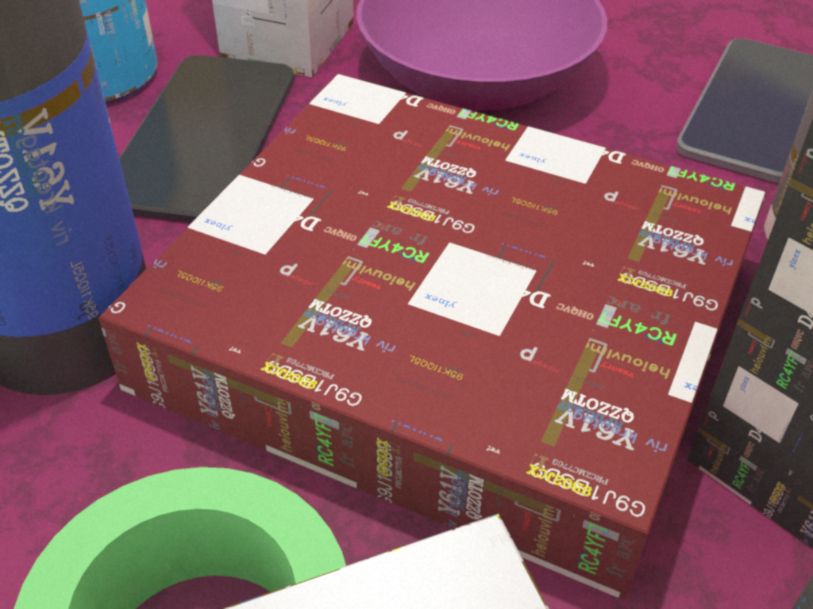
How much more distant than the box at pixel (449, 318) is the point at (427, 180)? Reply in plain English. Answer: Something like 67 millimetres.
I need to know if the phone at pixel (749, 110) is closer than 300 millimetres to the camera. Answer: nope
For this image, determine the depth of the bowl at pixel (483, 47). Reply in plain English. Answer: Depth: 658 millimetres.
